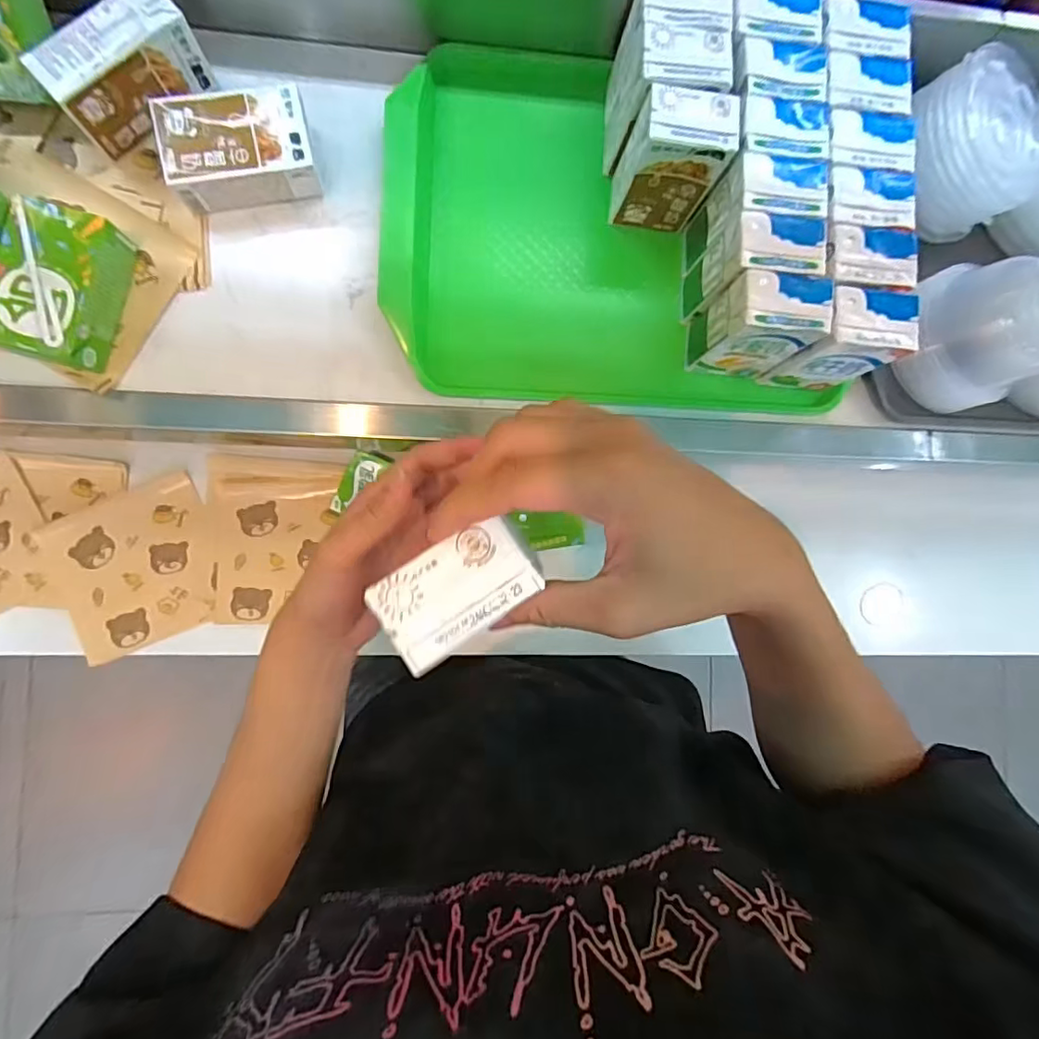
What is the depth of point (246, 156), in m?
0.428
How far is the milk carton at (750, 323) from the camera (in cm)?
44.6
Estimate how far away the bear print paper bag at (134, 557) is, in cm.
55.3
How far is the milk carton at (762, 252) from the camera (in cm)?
45.0
